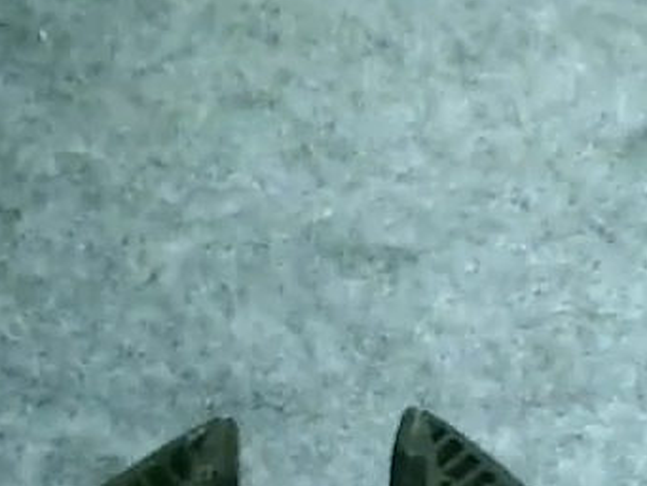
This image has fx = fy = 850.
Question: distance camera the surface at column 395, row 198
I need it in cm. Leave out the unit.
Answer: 15.8

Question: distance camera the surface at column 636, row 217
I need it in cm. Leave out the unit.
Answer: 16.6

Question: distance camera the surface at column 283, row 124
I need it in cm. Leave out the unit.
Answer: 15.8

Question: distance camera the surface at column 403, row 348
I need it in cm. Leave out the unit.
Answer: 15.2

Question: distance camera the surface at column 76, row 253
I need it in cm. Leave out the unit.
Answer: 14.6

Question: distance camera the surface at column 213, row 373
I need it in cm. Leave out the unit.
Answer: 14.6

